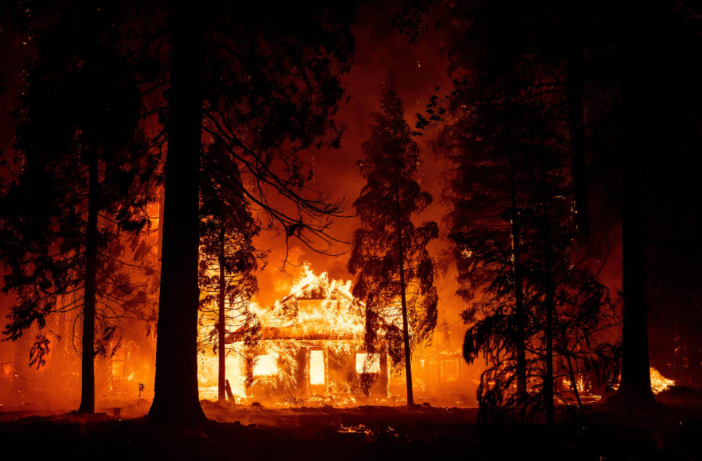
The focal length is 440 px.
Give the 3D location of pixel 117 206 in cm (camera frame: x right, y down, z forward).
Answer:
(-653, -68, 1239)

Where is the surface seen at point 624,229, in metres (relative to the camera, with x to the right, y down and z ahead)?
(7.53, -0.02, 12.19)

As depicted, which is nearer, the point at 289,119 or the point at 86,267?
the point at 289,119

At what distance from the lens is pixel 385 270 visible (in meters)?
18.5

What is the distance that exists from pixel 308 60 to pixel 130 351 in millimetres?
35301

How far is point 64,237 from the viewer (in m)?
12.9

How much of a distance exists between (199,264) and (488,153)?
13.3m

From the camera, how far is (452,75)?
63.5 ft

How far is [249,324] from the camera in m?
22.3

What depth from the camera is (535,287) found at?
5.68 meters

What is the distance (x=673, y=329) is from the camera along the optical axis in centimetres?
2206

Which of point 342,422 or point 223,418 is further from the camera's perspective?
point 223,418

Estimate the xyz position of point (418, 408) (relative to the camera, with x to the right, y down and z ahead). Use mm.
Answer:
(2416, 6330, 15758)

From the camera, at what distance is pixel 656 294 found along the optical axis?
1978cm

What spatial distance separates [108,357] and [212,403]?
75.5 feet

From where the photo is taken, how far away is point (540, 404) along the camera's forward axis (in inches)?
211

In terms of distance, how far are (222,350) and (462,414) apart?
11046 mm

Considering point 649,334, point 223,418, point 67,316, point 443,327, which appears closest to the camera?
point 223,418

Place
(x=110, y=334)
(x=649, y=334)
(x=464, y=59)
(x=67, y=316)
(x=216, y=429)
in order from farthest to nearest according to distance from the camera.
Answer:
(x=67, y=316) → (x=649, y=334) → (x=464, y=59) → (x=110, y=334) → (x=216, y=429)

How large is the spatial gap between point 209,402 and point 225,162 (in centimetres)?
923

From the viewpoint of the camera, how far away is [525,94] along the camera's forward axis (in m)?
12.5

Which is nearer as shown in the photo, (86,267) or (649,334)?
(86,267)

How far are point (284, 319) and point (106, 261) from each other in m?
15.6
